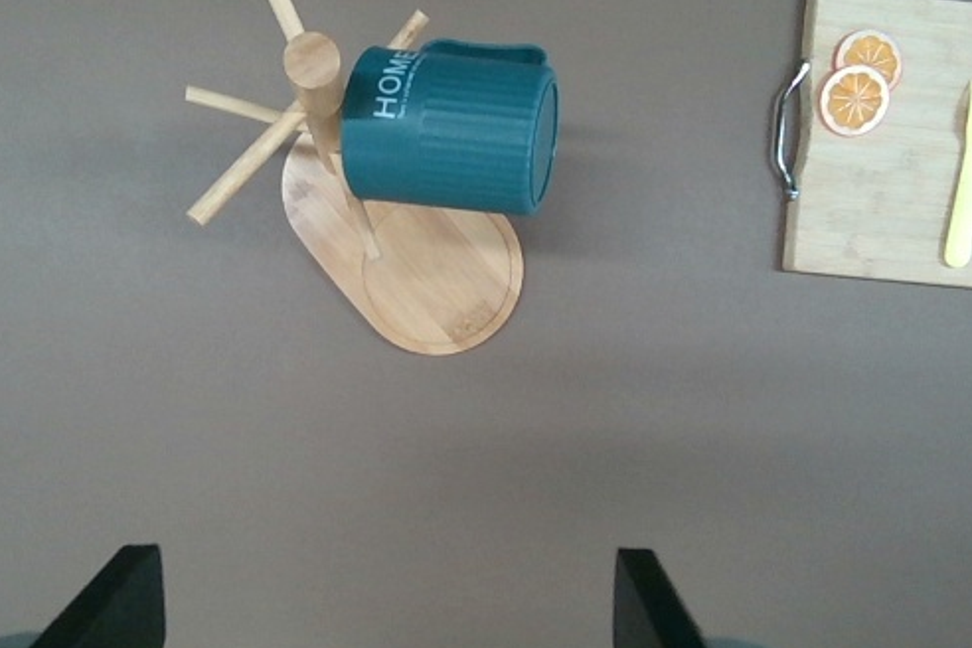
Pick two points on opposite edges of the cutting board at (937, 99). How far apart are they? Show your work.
Physical size ≈ 23.8 cm
Opposite edges: (921, 281), (947, 0)
Size in pixels = √((947 - 921)² + (281 - 0)²) = 282 px
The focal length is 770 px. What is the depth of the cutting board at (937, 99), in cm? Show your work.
Distance from the camera = focal length · physical size / size in pixels = 770 · 23.8 / 282 = 65.0 cm
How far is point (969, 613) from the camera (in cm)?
67.8
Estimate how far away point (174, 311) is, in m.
0.604
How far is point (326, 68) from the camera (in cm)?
32.4
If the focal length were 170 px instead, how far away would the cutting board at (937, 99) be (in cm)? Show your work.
Distance from the camera = focal length · physical size / size in pixels = 170 · 23.8 / 282 = 14.3 cm
